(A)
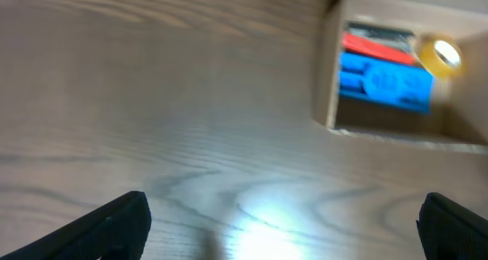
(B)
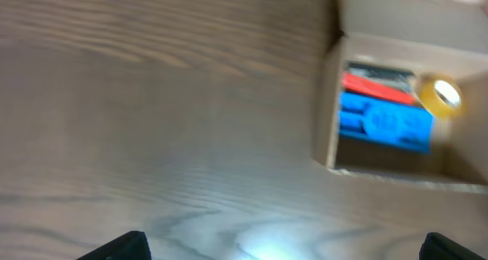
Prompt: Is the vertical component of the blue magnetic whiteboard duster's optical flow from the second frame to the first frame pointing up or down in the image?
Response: Up

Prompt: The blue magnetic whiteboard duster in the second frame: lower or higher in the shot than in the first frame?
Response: Lower

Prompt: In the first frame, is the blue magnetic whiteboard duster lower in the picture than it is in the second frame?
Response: No

